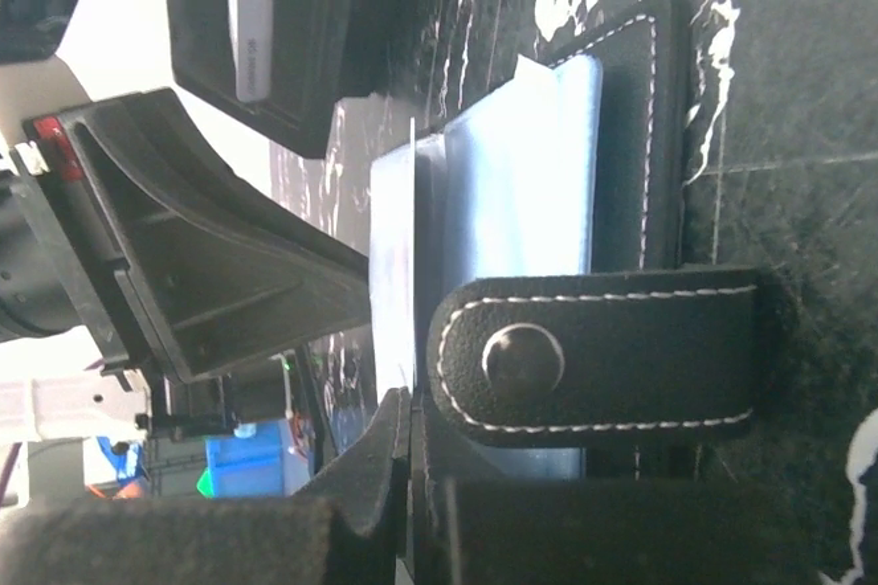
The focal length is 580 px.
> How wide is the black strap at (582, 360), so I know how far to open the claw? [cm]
2.2 cm.
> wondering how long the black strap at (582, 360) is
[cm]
4.2 cm.
